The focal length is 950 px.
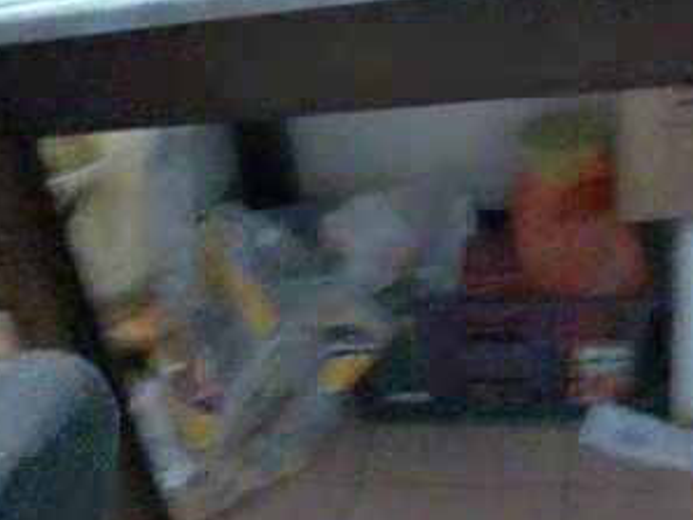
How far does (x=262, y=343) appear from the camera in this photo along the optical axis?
1097 mm

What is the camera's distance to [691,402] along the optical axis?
118.7cm

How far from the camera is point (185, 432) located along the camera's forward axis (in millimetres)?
1194

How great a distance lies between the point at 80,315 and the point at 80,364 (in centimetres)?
76.7

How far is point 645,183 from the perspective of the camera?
109.2cm

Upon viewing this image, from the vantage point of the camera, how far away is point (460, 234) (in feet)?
4.31

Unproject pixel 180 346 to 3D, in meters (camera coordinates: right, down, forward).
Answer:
(-0.211, 0.112, 1.229)

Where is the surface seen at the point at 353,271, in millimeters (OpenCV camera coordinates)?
(10, 16, 1208)

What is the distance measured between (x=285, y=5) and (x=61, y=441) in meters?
0.55

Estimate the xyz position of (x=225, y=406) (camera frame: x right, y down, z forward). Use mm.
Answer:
(-144, 176, 1136)

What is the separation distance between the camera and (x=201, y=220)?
115.1cm

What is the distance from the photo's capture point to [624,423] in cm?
121.4

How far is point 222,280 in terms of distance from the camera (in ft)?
3.73

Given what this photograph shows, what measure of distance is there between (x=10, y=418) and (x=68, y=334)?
30.33 inches

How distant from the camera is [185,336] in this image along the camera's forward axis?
48.13 inches
